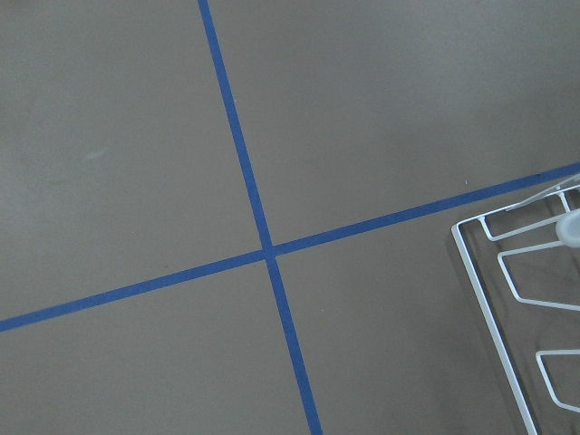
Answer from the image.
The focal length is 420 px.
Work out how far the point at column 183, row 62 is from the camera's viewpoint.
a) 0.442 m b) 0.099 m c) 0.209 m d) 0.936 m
a)

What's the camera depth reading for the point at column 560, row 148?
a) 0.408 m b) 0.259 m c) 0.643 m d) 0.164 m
a)

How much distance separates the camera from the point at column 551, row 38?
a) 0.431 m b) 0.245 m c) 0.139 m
a)

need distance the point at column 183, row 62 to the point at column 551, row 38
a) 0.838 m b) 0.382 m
b)

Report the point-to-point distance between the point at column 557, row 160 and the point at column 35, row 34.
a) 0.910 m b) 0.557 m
b)

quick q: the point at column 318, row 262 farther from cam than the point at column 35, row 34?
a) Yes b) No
b)

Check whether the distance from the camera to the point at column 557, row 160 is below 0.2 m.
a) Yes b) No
b)

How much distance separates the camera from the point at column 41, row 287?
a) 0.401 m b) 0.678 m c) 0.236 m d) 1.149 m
a)

